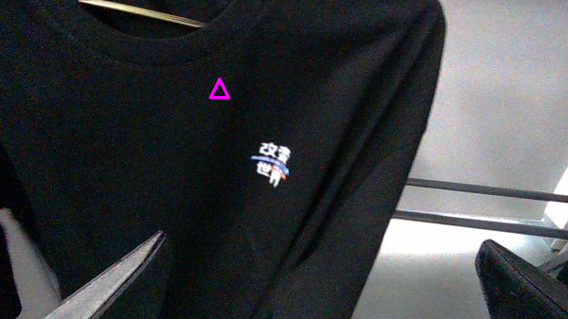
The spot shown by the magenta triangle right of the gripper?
No.
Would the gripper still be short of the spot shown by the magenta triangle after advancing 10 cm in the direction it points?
Yes.
